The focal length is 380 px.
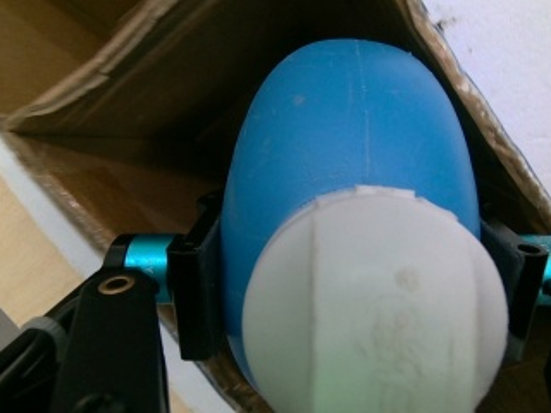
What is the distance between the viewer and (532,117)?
0.769 ft

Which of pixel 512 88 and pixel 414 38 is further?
pixel 512 88

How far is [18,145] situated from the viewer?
0.093 meters

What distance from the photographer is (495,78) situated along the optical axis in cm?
23.4

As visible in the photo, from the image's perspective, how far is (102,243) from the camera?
8.6cm

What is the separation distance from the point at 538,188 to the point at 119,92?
0.380 ft

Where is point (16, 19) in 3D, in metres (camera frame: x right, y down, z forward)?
(-0.093, -0.068, 0.142)

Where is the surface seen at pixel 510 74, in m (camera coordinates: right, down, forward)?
(0.155, -0.087, 0.233)

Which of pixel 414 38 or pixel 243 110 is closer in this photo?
pixel 414 38

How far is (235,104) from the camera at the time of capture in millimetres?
248

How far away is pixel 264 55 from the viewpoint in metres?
0.199

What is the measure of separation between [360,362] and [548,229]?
0.053 metres

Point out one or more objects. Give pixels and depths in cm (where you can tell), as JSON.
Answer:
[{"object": "blue bottle", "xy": [346, 129]}, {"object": "box", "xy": [97, 104], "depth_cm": 11.0}]

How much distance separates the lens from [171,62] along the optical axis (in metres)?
0.121

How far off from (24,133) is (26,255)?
246mm

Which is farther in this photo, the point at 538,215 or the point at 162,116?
the point at 162,116

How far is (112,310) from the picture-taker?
6.6cm

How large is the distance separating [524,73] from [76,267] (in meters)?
0.342
